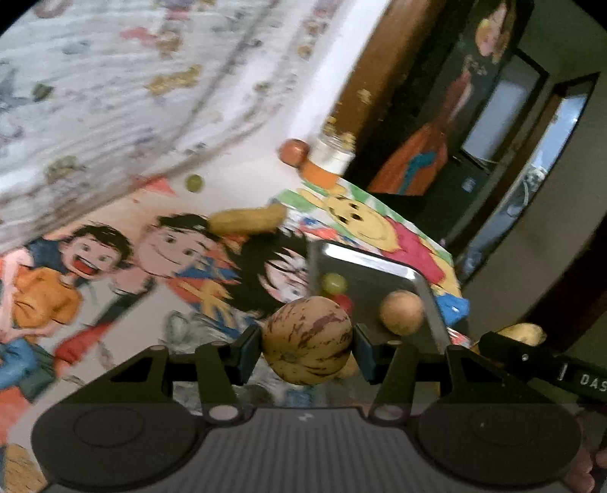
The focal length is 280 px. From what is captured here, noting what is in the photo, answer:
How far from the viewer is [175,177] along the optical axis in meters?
0.367

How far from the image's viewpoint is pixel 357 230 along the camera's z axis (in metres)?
0.506

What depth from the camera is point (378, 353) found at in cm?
10.3

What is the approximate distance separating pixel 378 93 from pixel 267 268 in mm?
478

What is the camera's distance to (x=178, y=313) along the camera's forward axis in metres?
0.225

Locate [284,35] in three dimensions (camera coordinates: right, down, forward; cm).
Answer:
(-3.3, -33.9, 31.6)

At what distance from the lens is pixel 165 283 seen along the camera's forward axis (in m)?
0.238

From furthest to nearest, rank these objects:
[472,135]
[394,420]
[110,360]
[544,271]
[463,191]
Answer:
[472,135] → [463,191] → [544,271] → [110,360] → [394,420]

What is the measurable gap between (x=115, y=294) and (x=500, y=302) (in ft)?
4.928

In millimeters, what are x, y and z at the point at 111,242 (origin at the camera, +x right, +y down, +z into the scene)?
(-206, -22, 246)

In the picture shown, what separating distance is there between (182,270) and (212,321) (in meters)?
0.066

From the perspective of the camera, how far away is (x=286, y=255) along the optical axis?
1.189ft

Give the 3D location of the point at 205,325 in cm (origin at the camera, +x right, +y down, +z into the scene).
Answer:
(-8.8, 5.5, 23.1)

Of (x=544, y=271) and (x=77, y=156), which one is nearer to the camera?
(x=77, y=156)

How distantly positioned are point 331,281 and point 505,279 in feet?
4.428

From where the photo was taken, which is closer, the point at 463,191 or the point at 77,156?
the point at 77,156

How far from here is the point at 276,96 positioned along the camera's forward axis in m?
0.424

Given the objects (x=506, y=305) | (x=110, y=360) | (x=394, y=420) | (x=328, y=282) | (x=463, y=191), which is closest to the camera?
(x=394, y=420)

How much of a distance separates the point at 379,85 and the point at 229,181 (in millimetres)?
393

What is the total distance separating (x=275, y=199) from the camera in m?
0.453

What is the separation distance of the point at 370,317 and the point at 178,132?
0.327 meters

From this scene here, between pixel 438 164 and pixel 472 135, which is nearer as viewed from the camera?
pixel 438 164

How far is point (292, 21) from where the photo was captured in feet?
1.000
